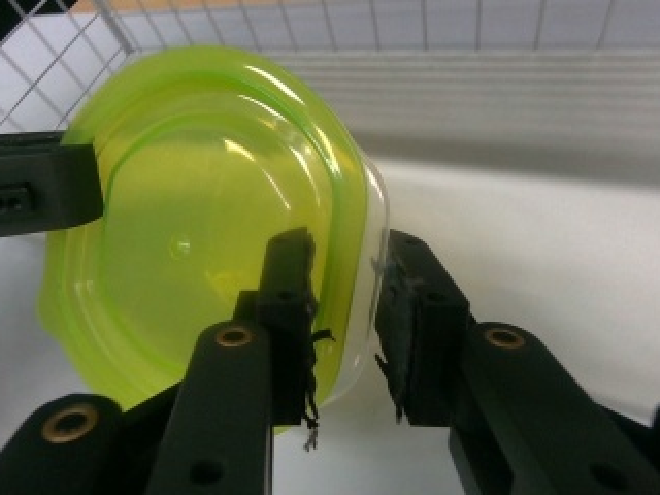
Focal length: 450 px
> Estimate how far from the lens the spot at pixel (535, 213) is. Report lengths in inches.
6.7 inches
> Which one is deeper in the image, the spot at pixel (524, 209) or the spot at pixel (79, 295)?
The spot at pixel (524, 209)
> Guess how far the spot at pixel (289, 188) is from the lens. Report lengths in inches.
4.9 inches
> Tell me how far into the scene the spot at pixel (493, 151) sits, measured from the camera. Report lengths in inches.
7.5 inches
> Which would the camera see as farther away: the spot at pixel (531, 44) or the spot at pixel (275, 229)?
The spot at pixel (531, 44)
